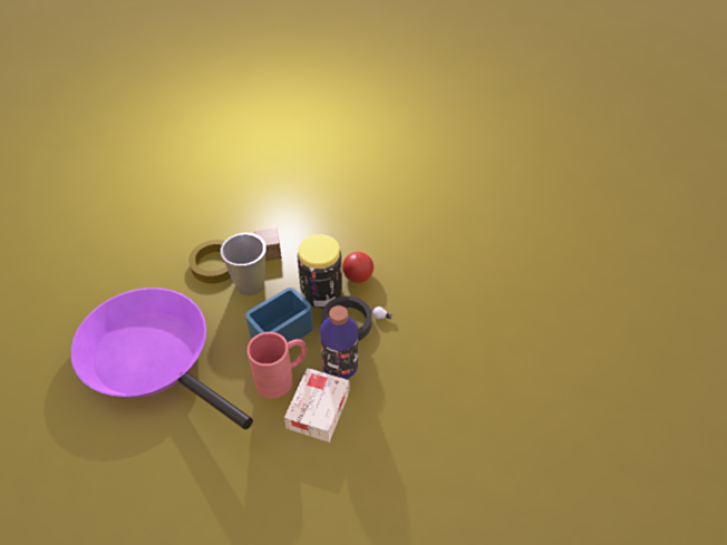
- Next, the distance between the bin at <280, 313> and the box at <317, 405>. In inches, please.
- 9.1 in
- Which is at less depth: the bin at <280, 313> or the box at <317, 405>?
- the box
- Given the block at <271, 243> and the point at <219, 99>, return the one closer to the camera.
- the block at <271, 243>
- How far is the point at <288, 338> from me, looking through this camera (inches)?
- 46.0 in
